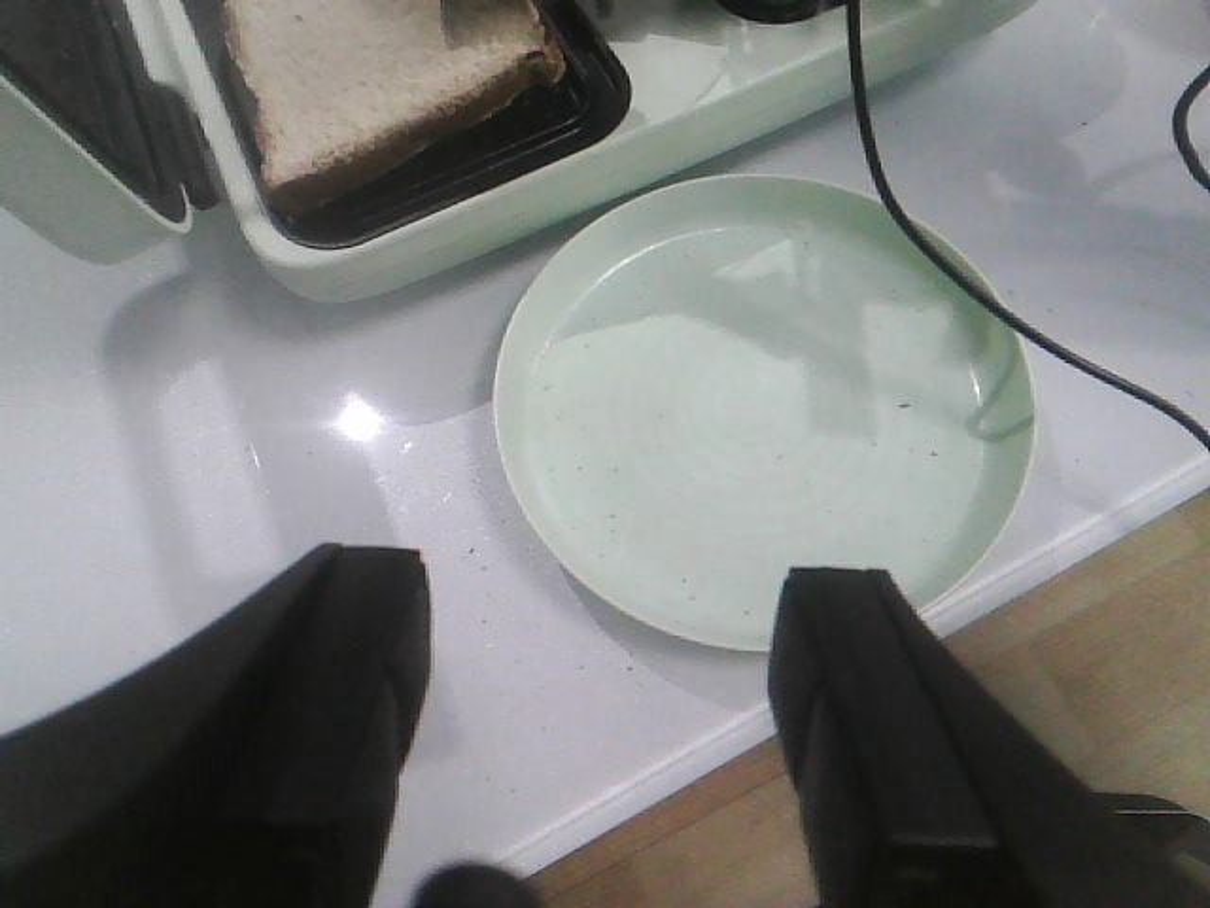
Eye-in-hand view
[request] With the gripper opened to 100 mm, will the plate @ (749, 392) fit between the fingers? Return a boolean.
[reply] false
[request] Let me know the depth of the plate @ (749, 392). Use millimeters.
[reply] 343 mm
